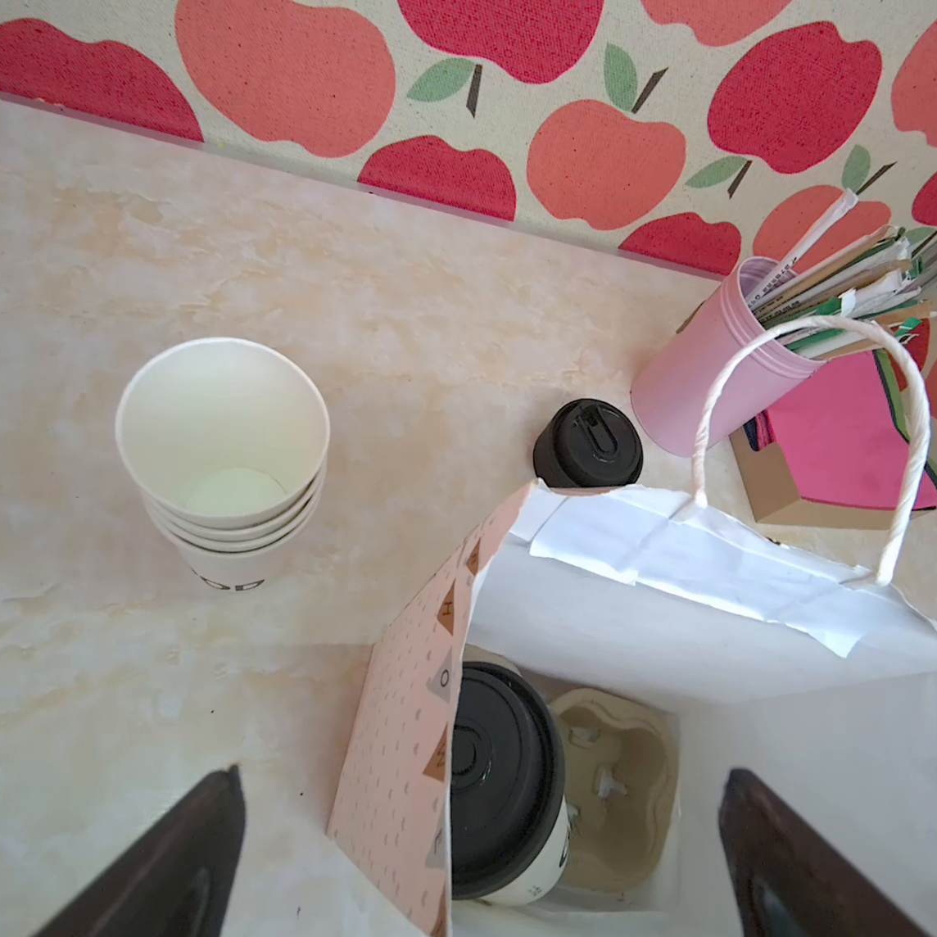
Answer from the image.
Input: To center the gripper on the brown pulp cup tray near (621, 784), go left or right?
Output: right
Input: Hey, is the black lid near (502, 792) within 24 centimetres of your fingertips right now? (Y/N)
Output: Y
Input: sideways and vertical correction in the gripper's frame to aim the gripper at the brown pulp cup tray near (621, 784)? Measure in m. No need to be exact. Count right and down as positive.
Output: 0.10, 0.26
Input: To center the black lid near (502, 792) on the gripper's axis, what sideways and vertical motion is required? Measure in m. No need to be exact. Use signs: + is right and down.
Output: 0.01, 0.11
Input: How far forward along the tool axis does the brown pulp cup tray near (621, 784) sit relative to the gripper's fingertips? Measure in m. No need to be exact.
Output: 0.19
